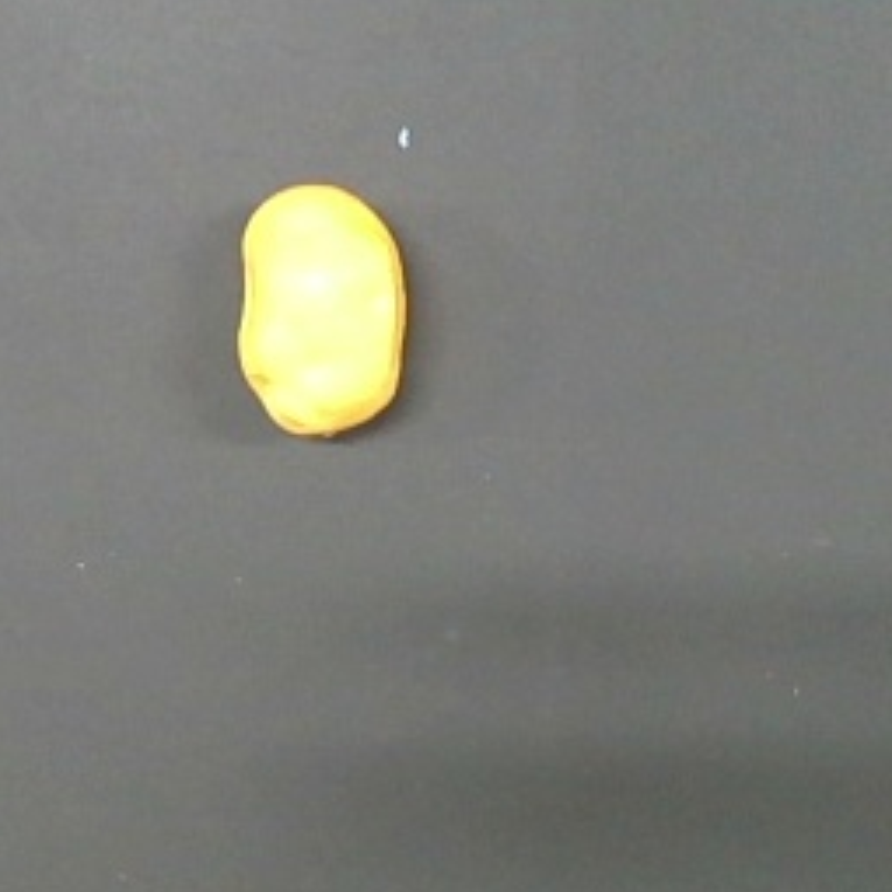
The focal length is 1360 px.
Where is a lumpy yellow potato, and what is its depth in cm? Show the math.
Pixel: (327, 295)
Edge pixels: (321, 187), (321, 435)
Size in pixels = 435 - 187 = 248 px
True size: about 9.2 cm
Depth = focal length * true size / size in pixels = 1360 * 9.2 / 248 = 50.5 cm
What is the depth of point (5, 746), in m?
0.596
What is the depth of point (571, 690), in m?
0.577
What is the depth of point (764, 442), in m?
0.550
